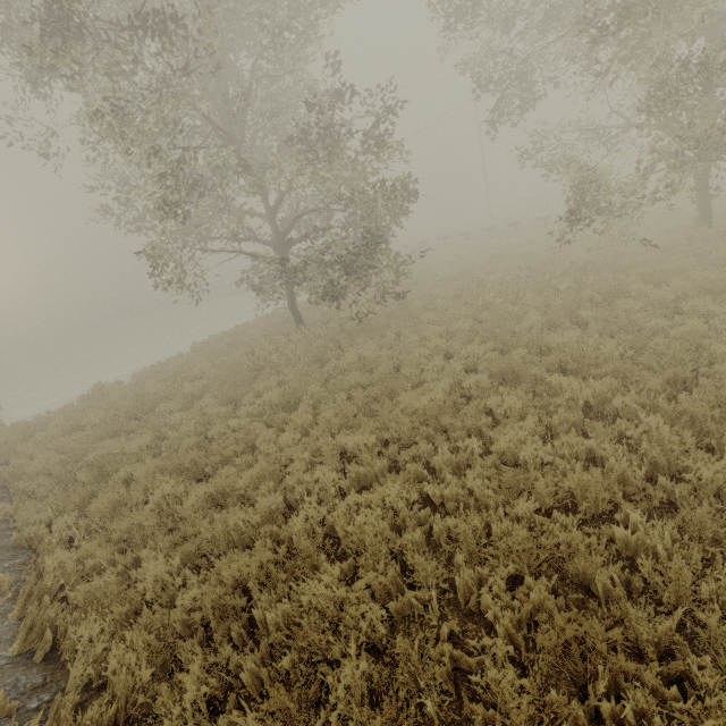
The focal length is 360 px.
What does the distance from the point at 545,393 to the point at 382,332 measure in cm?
662

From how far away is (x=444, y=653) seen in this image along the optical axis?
3.37 meters

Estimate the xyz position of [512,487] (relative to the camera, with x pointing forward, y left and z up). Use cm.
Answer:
(484, -199, -166)

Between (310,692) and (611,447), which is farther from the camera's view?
(611,447)

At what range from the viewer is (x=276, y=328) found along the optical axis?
1738 cm

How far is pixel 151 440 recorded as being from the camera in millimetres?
9430

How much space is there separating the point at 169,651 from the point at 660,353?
8.55 m

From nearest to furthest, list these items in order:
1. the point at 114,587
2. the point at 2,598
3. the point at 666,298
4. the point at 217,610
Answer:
the point at 217,610, the point at 114,587, the point at 2,598, the point at 666,298

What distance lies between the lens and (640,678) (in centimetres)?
281

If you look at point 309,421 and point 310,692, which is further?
point 309,421

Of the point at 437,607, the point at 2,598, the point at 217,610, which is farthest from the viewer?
the point at 2,598

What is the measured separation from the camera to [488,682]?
2959mm

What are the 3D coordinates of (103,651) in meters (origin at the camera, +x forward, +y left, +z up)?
(4.23, 3.02, -3.37)

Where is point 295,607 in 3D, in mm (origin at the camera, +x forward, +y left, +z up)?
(4020, 747, -2707)

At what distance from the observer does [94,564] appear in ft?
19.1

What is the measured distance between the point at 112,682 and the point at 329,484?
3.21m

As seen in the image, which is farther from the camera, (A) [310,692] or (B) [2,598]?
(B) [2,598]

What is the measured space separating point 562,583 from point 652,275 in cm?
1021

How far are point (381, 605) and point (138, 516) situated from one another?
4.34 metres

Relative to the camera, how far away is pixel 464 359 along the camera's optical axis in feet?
29.9

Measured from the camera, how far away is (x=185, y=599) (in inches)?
181

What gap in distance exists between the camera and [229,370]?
13.7m
